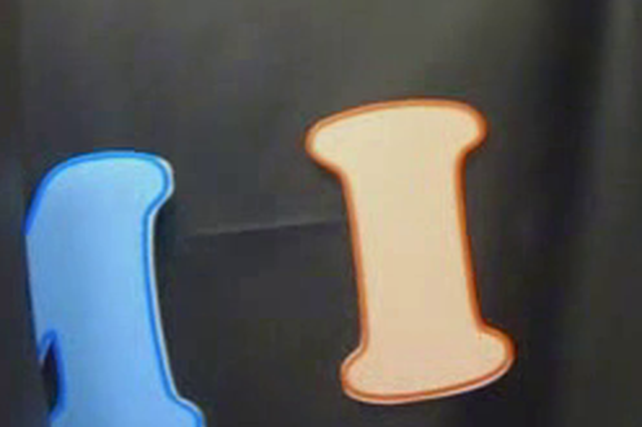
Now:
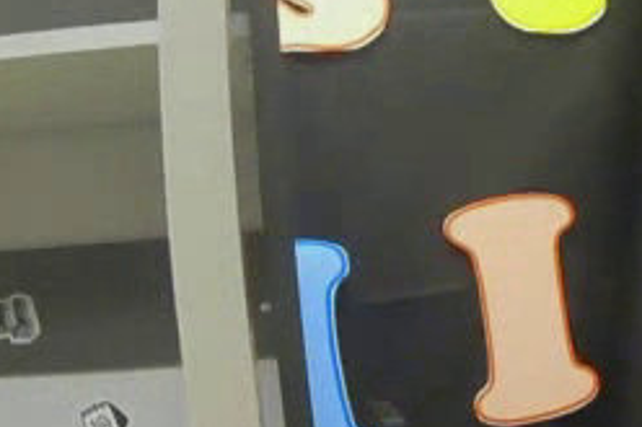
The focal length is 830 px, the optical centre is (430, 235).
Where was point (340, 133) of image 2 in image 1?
[181, 25]
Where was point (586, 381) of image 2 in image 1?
[496, 348]
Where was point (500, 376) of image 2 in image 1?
[377, 336]
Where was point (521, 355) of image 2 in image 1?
[406, 309]
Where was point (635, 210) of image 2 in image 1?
[579, 133]
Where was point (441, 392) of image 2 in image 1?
[295, 354]
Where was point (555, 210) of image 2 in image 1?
[459, 124]
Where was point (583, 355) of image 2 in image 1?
[492, 313]
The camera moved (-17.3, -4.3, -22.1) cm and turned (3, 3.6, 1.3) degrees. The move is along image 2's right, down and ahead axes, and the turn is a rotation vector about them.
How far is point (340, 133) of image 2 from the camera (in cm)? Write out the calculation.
In image 1: (181, 25)
Lens distortion: too large to triangulate
Depth by eye ≈ 93.5 cm
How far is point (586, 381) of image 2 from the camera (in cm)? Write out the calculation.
In image 1: (496, 348)
Lens distortion: too large to triangulate
Depth by eye ≈ 98.8 cm
